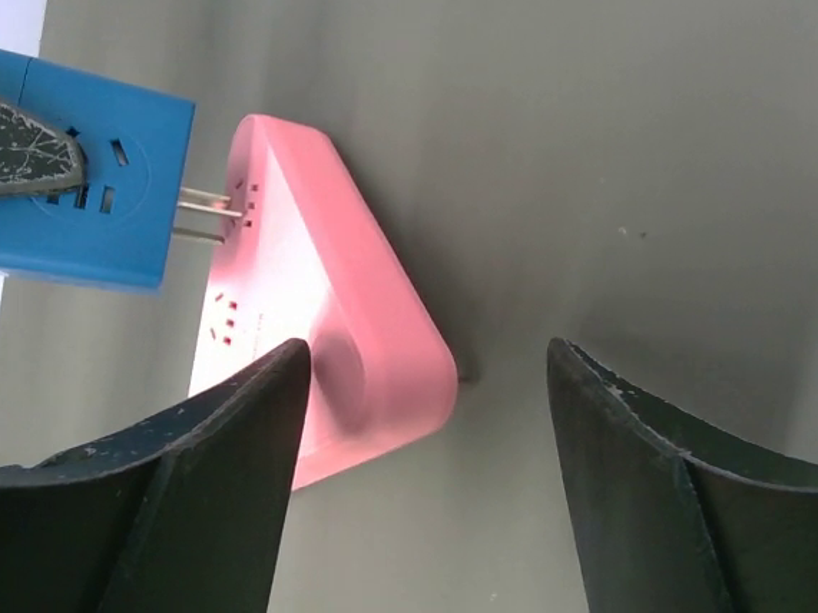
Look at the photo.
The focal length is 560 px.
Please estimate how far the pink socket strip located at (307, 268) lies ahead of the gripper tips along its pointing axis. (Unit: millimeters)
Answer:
25 millimeters.
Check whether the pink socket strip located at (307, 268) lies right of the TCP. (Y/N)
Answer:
N.
